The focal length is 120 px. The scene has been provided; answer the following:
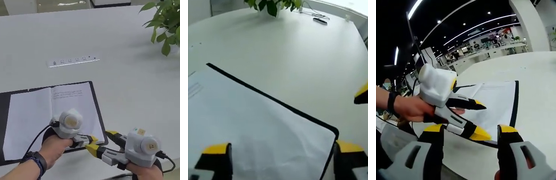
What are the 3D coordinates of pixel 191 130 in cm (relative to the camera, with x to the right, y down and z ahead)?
(-12.5, 5.8, 13.3)

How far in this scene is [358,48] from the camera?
423 millimetres

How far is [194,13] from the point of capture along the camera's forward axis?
167.7 cm

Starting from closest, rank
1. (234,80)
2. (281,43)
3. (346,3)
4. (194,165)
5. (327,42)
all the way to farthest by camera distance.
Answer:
(194,165) < (234,80) < (281,43) < (327,42) < (346,3)

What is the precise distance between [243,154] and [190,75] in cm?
22.5

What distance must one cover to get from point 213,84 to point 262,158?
0.158 meters

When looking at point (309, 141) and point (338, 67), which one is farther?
point (338, 67)

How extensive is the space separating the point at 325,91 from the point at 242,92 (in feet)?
0.494

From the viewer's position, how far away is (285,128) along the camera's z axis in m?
0.146

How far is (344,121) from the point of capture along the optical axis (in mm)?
171

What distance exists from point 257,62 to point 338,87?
18.7cm

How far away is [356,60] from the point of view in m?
0.329

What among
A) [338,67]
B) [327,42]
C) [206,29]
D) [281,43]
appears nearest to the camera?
[338,67]

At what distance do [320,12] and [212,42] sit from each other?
4.763 ft

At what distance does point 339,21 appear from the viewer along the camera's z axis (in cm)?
92.7

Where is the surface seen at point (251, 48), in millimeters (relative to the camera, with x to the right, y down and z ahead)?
(-77, -121, 324)

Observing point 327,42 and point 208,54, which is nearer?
point 208,54

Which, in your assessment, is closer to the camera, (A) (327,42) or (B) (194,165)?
(B) (194,165)

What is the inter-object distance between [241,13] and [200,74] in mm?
841

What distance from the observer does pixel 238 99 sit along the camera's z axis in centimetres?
17.9

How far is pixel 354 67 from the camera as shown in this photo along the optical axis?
11.52 inches

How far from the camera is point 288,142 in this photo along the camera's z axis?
0.435ft

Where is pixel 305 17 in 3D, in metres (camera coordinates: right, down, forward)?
(0.194, -0.525, 0.741)
